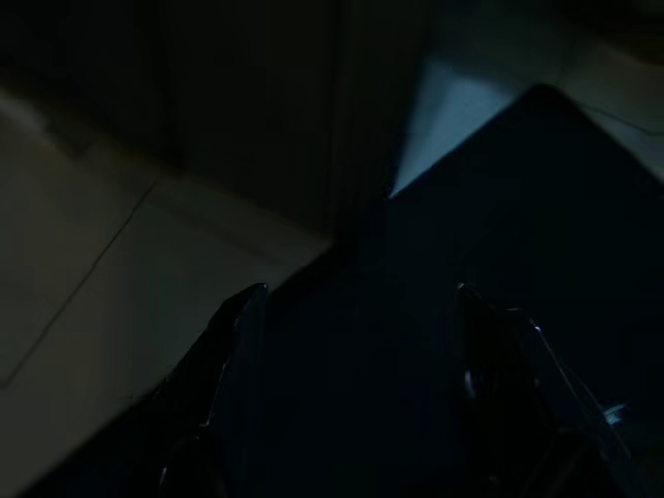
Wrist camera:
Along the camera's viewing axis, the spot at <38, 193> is 809 millimeters out.
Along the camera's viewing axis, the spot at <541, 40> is 874 millimeters out.
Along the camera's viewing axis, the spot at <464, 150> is 800 millimeters out.
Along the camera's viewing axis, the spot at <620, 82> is 844 millimeters out.
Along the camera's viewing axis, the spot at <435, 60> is 864 millimeters out.
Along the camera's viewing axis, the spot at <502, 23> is 887 millimeters out.
